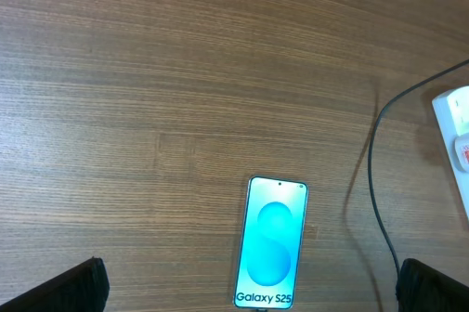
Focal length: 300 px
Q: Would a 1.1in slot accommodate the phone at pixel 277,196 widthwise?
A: nope
